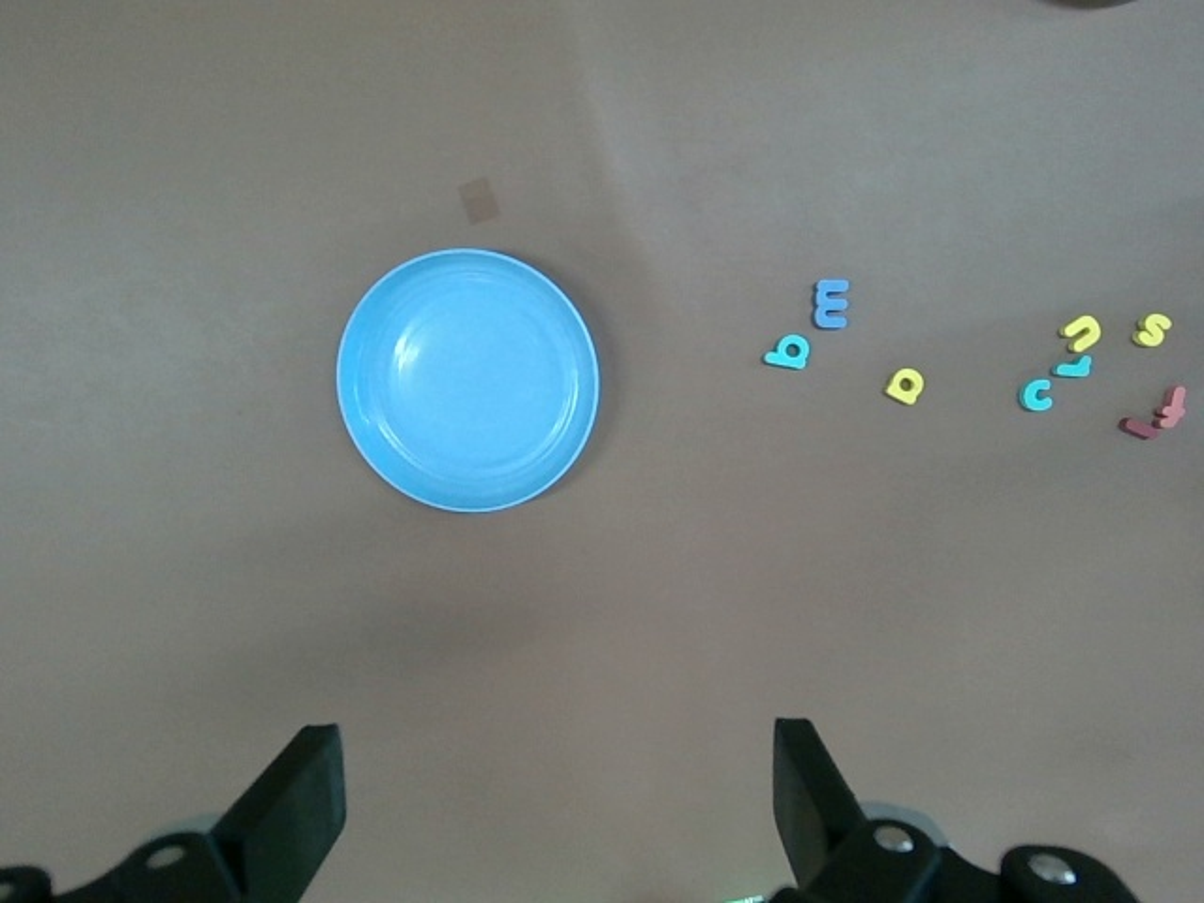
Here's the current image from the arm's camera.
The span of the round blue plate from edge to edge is 8 inches.
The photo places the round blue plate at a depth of 22 inches.
